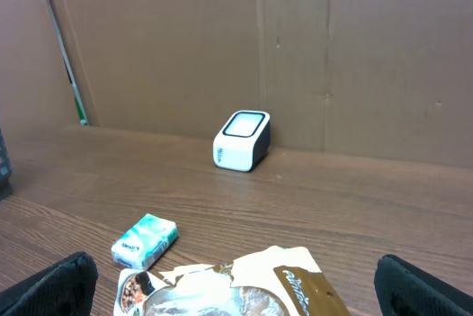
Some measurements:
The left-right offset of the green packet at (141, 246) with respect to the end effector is 11.8 cm to the left.
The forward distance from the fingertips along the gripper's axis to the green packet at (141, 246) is 20.7 cm.
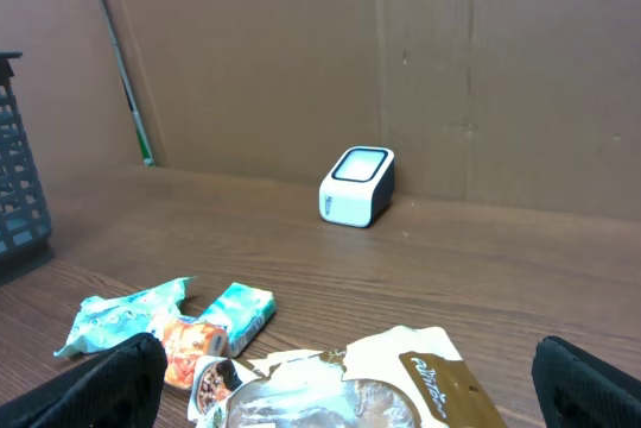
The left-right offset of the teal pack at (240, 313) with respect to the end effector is 10.9 cm to the left.
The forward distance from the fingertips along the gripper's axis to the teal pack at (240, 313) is 22.5 cm.
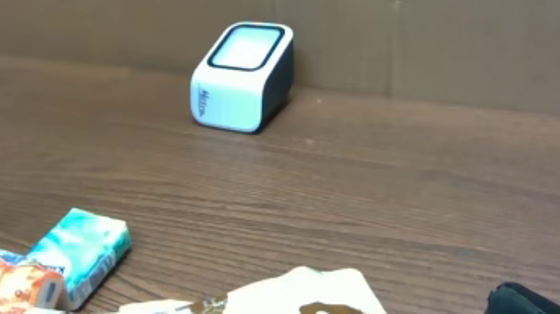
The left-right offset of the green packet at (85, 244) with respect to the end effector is 10.8 cm to the left.
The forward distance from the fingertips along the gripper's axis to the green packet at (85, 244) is 23.2 cm.
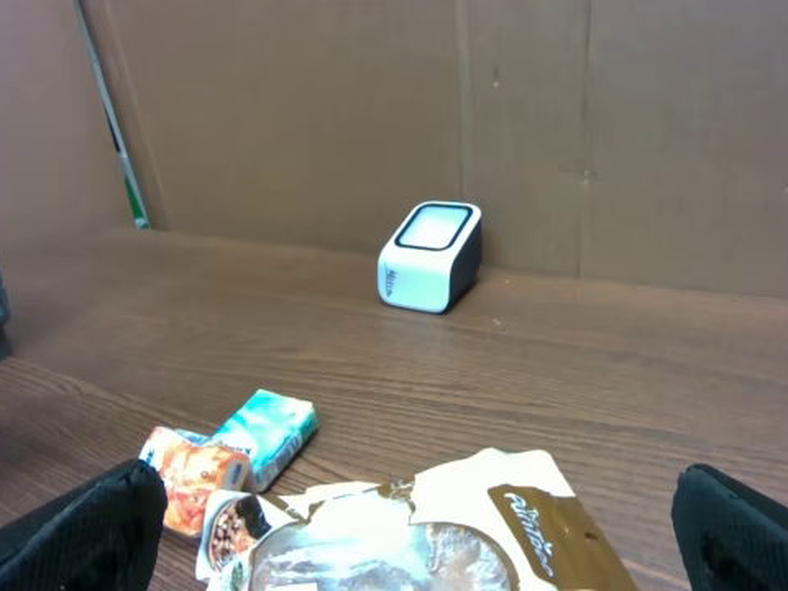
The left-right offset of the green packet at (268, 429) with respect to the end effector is 10.9 cm to the left.
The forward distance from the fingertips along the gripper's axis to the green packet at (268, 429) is 22.8 cm.
